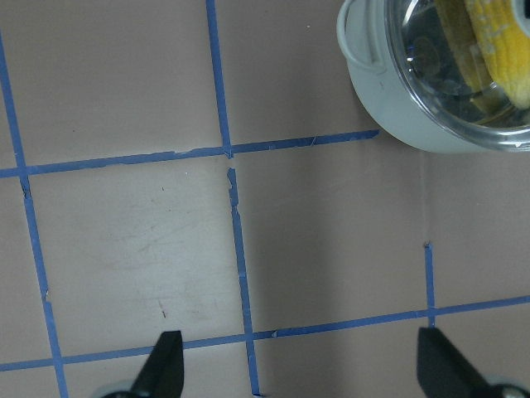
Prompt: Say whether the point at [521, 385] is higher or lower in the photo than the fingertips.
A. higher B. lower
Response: B. lower

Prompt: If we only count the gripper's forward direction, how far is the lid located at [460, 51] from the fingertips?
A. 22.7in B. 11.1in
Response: B. 11.1in

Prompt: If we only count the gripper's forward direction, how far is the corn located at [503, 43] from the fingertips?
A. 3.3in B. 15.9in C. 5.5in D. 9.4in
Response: D. 9.4in

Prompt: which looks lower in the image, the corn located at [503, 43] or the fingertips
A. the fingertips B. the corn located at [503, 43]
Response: A. the fingertips

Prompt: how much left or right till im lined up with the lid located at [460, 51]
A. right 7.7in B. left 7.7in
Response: A. right 7.7in

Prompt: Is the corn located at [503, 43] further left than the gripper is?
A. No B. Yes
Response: A. No

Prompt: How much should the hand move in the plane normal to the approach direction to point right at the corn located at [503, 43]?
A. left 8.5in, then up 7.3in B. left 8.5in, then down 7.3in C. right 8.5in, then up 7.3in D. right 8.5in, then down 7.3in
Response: C. right 8.5in, then up 7.3in

